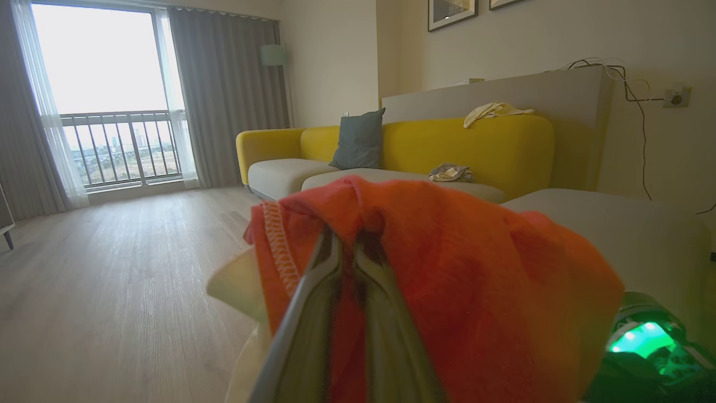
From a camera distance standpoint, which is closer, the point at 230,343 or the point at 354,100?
the point at 230,343

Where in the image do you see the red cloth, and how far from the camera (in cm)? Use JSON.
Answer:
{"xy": [447, 280], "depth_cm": 9.1}

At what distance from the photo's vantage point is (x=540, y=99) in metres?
1.311

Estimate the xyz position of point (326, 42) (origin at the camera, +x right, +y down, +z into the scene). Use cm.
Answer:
(-28.9, -147.5, 264.5)

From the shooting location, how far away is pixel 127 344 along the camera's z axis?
0.849 meters

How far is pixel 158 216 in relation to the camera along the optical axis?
2.140 m

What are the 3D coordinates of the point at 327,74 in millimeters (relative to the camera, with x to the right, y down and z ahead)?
(-286, -1198, 2732)

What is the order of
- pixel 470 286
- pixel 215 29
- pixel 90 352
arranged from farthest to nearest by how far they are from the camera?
pixel 215 29, pixel 90 352, pixel 470 286

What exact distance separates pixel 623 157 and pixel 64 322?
2.359m

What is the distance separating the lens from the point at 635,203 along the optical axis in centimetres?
86.3

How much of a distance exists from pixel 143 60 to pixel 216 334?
301.5 cm

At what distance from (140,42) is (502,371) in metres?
3.676

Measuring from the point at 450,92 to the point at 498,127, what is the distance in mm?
528

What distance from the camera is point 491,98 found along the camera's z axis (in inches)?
58.88

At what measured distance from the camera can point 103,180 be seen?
260.4 centimetres

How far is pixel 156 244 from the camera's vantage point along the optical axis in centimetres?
162.3

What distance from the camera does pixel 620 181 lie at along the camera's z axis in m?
1.185

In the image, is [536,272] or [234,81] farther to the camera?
[234,81]
